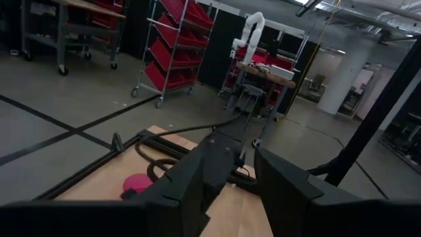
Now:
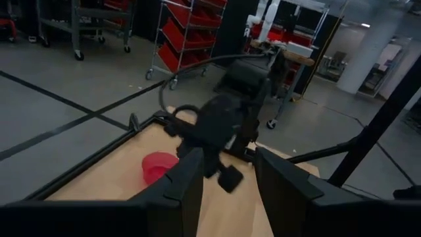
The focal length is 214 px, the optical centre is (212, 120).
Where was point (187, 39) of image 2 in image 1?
[174, 58]
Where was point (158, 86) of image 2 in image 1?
[143, 103]
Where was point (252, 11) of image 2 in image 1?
[238, 35]
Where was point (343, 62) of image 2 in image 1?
[322, 84]
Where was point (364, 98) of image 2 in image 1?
[343, 119]
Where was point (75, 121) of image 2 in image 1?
[55, 138]
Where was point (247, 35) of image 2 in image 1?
[232, 56]
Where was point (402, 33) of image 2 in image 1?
[374, 60]
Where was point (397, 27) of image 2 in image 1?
[369, 54]
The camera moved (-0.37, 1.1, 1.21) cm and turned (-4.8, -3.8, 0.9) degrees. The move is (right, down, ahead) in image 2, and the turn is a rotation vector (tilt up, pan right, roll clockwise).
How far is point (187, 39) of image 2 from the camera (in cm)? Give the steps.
Match in image 1: (174, 58)
Lens distortion: small
Corrected for the turn = (174, 58) rotated by (4.8, 3.8, -0.9) degrees = (187, 39)
Disparity in x = 187 - 187 = 0 px, too small to triangulate
Depth: about 289.4 cm
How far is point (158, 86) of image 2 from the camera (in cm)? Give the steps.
Match in image 1: (143, 103)
Lens distortion: small
Corrected for the turn = (143, 103) rotated by (4.8, 3.8, -0.9) degrees = (157, 86)
Disparity in x = 157 - 158 = -1 px, too small to triangulate
Depth: about 297.9 cm
